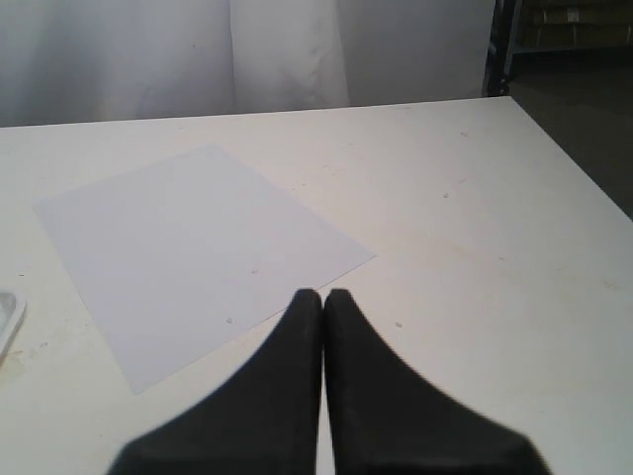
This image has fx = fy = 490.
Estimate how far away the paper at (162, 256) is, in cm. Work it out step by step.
Actual size ≈ 20.6 cm
Edge pixels: (84, 300), (281, 191)
Apparent size = sqrt((281 - 84)^2 + (300 - 191)^2) = 225 px
Distance = focal length * actual size / apparent size = 490 * 20.6 / 225 = 44.9 cm
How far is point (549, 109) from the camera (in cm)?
226.0
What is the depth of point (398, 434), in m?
0.057
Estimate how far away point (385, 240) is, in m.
0.426
